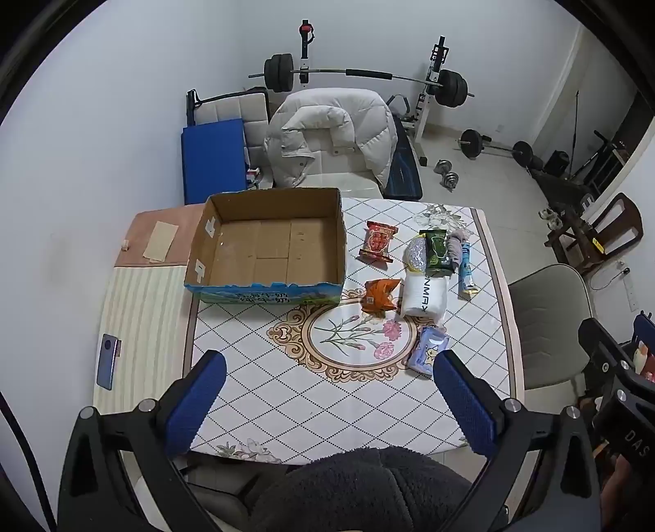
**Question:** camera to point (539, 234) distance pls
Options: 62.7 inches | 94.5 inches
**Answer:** 62.7 inches

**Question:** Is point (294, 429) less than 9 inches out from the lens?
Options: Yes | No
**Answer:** No

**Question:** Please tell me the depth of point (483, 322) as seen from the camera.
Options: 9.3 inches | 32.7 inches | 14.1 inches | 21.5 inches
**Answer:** 21.5 inches

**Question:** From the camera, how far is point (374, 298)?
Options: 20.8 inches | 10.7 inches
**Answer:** 20.8 inches

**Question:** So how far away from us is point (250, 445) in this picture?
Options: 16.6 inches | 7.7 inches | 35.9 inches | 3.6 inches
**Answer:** 16.6 inches

